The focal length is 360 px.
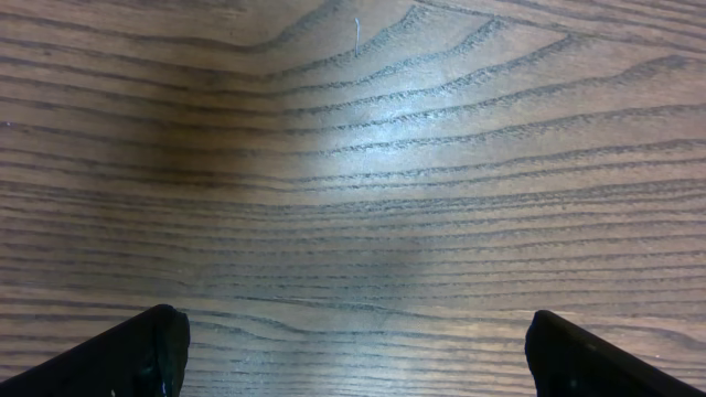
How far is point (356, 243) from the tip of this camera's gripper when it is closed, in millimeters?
55

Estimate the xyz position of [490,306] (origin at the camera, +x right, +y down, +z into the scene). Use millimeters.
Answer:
(61, 48, 162)

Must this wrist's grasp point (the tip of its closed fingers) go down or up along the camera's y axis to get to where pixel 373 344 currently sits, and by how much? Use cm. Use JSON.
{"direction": "down", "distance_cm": 3.1}

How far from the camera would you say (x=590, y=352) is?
0.071 m

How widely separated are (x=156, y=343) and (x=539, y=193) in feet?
0.490

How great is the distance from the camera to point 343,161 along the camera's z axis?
0.141 m

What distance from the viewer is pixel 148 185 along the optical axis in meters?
0.134

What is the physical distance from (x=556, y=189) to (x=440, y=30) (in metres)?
0.083

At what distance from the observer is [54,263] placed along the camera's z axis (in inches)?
5.31

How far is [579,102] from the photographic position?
148 mm

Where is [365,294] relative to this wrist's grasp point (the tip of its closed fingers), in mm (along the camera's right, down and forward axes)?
(6, 7, 58)

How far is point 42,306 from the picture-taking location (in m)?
0.137

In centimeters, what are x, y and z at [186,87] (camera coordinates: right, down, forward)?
(-6.1, -4.0, 12.9)

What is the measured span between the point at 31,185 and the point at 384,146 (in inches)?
5.14

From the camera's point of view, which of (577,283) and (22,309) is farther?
(577,283)

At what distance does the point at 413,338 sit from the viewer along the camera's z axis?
0.525 feet

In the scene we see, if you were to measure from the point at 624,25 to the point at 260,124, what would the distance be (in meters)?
0.151

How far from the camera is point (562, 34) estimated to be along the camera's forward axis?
0.141 m

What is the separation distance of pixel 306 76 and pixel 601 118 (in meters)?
0.125

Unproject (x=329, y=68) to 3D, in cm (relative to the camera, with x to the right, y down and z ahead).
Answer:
(-1.0, -4.9, 13.3)

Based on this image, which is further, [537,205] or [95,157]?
[537,205]

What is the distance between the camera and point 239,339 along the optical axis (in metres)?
0.150

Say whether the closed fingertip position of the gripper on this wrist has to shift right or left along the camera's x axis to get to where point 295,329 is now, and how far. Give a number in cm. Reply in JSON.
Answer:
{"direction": "left", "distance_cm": 2.5}

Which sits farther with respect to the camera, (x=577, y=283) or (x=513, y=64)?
(x=577, y=283)

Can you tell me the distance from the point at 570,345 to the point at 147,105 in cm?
14.7
